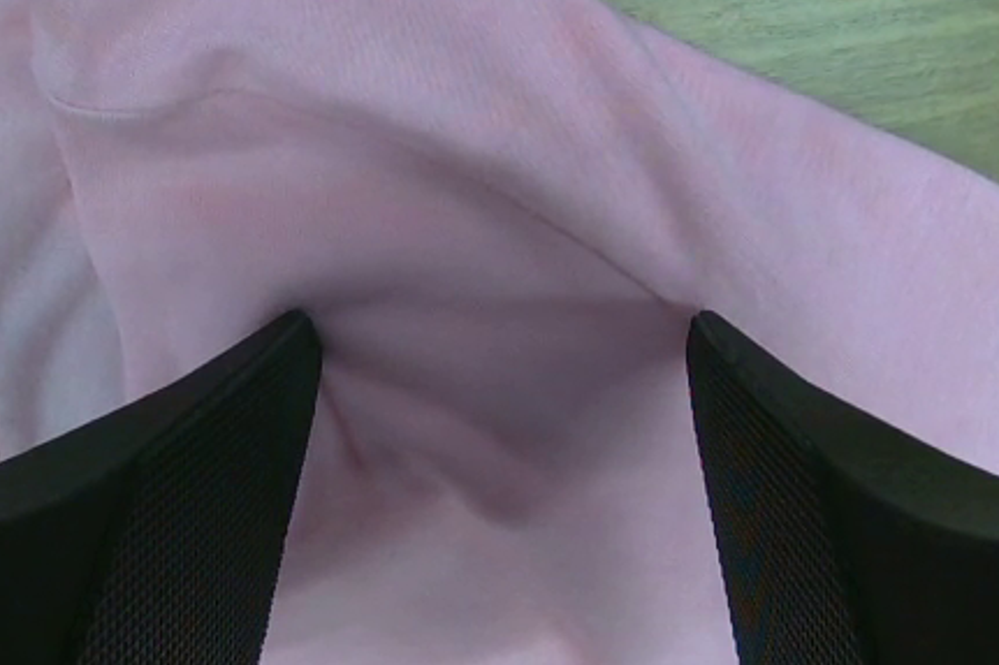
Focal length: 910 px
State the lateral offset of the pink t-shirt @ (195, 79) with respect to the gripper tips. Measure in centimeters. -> Approximately 4.4 cm left.
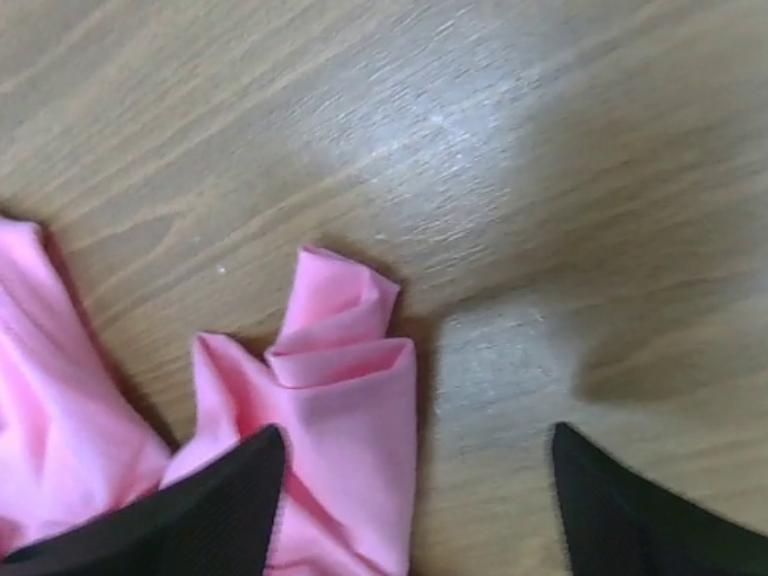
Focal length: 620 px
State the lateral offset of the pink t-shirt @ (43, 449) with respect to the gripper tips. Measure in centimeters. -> Approximately 14.0 cm left.
